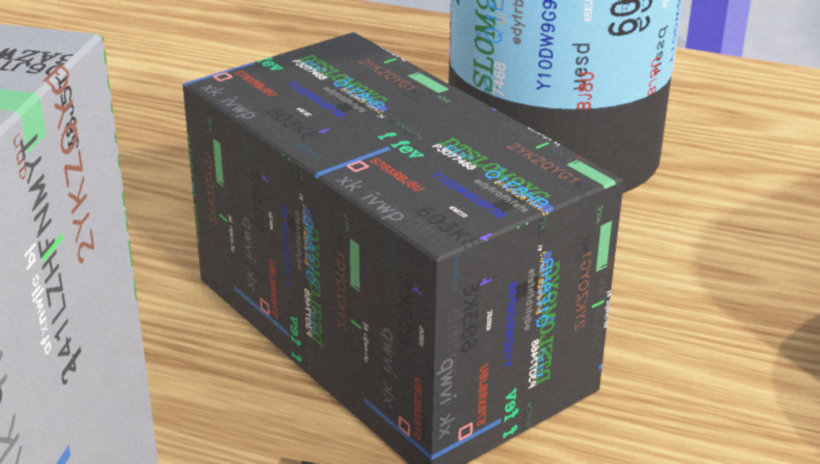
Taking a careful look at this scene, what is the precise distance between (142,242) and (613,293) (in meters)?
0.169

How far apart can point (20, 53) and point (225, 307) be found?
0.756 ft

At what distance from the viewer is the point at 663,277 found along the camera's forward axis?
44.4 centimetres

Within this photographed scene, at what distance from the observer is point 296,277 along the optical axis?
0.380 m

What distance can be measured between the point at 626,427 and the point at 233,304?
0.136 m

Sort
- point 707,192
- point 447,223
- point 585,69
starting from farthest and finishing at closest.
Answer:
point 707,192 → point 585,69 → point 447,223

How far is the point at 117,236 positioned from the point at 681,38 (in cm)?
223.5

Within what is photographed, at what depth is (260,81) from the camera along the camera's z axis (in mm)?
399

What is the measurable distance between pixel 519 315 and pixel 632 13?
0.152 meters

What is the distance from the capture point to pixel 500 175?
350 mm

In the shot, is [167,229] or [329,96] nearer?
[329,96]

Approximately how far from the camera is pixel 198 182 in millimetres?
413

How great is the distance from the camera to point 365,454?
366 millimetres

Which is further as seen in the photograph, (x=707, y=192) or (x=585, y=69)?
(x=707, y=192)

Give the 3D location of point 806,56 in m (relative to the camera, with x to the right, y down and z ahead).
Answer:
(0.719, -0.318, 2.297)

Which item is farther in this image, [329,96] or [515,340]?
[329,96]

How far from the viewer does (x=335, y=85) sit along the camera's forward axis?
1.302 feet

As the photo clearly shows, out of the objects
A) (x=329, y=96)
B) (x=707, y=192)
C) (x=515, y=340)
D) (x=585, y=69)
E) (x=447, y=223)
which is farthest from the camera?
(x=707, y=192)

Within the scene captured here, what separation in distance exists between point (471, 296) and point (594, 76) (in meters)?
0.156

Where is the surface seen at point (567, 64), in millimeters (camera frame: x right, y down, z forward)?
(56, -60, 455)

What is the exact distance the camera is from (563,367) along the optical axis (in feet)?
1.221

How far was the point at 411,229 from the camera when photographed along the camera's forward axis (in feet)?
1.071

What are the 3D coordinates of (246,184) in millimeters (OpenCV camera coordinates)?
(-50, -15, 386)
